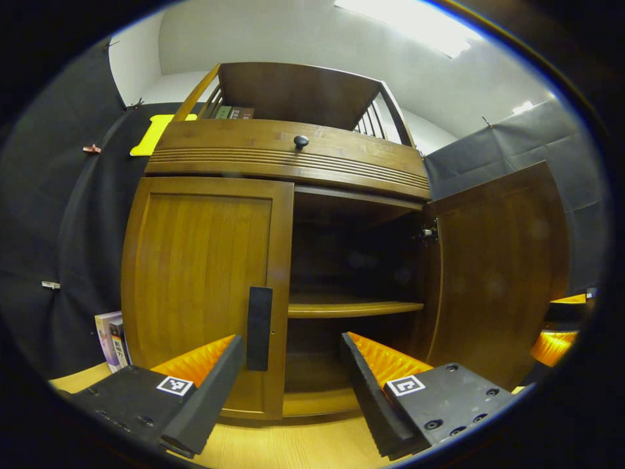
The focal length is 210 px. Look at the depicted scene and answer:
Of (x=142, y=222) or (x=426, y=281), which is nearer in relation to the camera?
(x=142, y=222)

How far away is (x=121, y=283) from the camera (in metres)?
0.23

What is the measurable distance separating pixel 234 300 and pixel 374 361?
244mm

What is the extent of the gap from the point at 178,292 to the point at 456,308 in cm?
45.9

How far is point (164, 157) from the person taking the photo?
0.30 m

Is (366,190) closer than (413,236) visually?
Yes

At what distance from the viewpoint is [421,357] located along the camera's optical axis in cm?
30.7

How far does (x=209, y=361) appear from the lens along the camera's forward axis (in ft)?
0.31

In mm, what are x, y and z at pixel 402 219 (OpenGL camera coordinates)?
(219, 40, -475)

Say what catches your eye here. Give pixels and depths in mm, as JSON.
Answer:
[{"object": "dark vertical handle", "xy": [260, 328], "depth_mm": 249}, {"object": "wooden shoe cabinet", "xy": [286, 153], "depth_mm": 348}, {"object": "inner shelf", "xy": [353, 305], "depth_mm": 354}]

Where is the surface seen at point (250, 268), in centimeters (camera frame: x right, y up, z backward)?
(-9.3, -5.8, -29.9)

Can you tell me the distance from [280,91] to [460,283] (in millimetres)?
874

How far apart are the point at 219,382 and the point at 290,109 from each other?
950mm

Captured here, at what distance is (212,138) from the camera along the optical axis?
1.071 feet

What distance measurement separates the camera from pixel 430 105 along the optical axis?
1599 mm

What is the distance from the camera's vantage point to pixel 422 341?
323 mm

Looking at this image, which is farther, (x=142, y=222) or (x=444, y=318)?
(x=444, y=318)

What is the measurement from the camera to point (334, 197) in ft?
1.22
